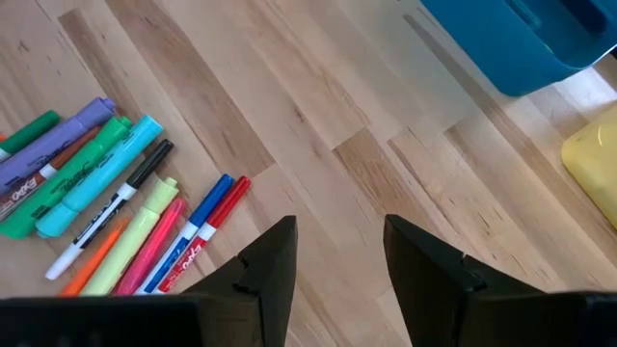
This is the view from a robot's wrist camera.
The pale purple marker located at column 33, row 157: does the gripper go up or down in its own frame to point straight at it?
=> down
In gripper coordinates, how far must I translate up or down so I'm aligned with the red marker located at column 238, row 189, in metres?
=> 0.047 down
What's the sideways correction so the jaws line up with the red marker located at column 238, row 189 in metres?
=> 0.071 to the left
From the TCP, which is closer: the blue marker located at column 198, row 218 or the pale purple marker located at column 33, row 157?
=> blue marker
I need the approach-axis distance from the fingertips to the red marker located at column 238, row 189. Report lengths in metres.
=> 0.141
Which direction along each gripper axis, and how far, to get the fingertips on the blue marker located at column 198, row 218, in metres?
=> 0.102 to the left; 0.065 down; 0.126 forward
